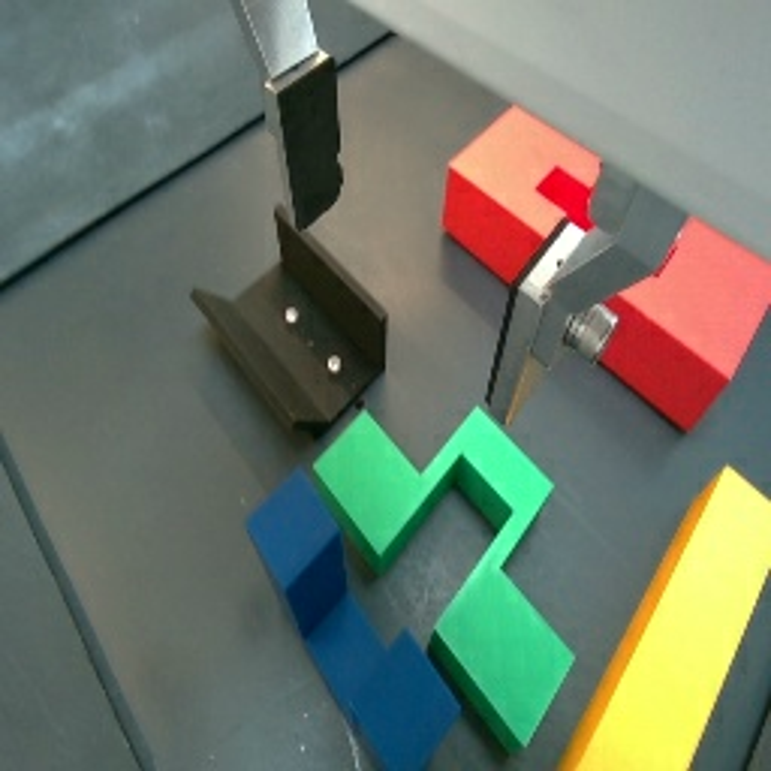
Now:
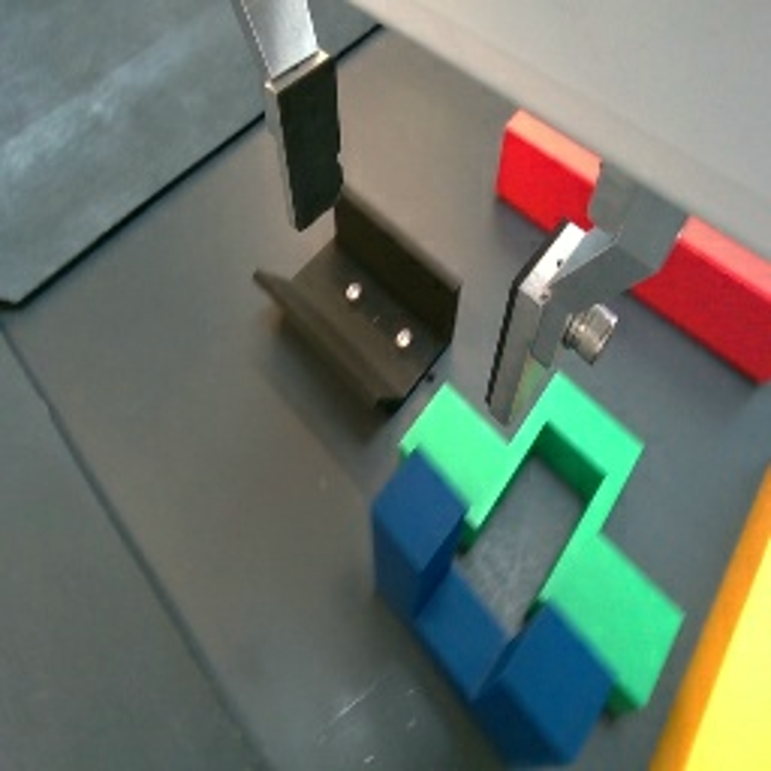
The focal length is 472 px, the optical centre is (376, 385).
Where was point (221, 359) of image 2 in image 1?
[158, 373]
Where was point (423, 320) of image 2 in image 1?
[356, 347]
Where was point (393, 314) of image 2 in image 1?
[326, 339]
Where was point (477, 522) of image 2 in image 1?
[380, 548]
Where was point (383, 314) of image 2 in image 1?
[318, 339]
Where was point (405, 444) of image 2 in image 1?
[318, 467]
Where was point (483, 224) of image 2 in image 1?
[428, 258]
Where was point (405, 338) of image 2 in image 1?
[335, 364]
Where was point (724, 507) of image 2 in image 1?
[637, 552]
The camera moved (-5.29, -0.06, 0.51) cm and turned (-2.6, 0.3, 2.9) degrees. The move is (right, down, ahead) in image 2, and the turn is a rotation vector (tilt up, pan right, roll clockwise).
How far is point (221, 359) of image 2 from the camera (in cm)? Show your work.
Match in image 1: (158, 373)
Lens distortion: small
Without the rotation = (158, 373) rotated by (2.6, -0.3, -2.9) degrees = (154, 363)
Shift in x = 154 − 221 = -67 px
Pixels from centre = 154 − 376 = -222 px
Depth = (focal length × move right − pixels from centre × move ahead) / shift = (472 × (-5.29) − (-222) × 0.51) / (-67) = (-2496.88 − (-113.22)) / (-67) = -2383.66 / (-67) = 35.6 cm
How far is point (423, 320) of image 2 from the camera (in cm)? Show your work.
Match in image 1: (356, 347)
Lens distortion: small, but non-square pixels can throw off triangulation
Estimated depth ≈ 35.1 cm
